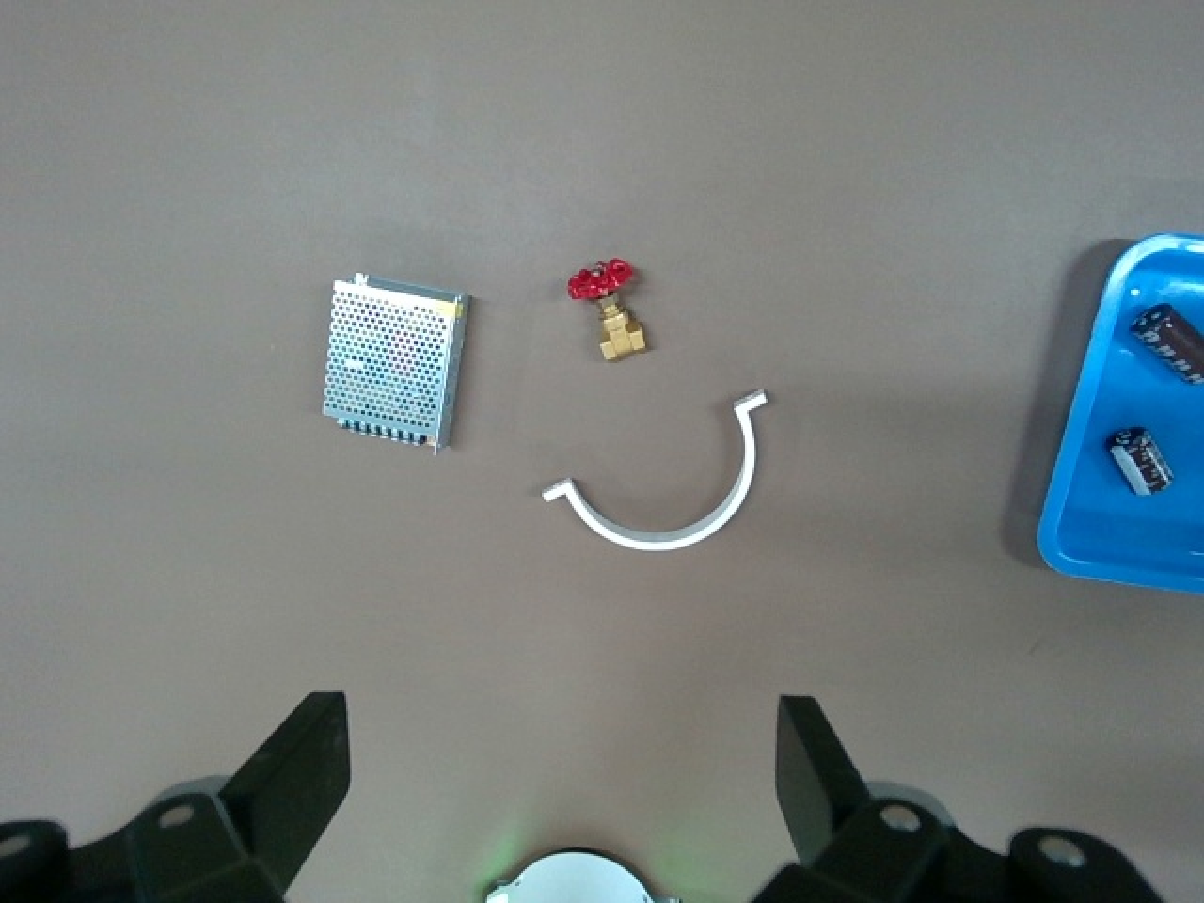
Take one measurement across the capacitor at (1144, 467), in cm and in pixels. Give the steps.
Physical size ≈ 5.4 cm
Edge pixels: (1121, 429), (1158, 490)
Size in the image = √((1158 - 1121)² + (490 - 429)²) = 71 px
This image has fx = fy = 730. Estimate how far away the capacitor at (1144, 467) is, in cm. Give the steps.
Depth = focal length × physical size / size in the image = 730 × 5.4 / 71 = 55.5 cm
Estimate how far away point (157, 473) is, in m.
0.663
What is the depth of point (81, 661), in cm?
71.7
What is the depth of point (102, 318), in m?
0.634
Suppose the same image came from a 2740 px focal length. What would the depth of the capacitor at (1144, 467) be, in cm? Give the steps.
Depth = focal length × physical size / size in the image = 2740 × 5.4 / 71 = 208.4 cm
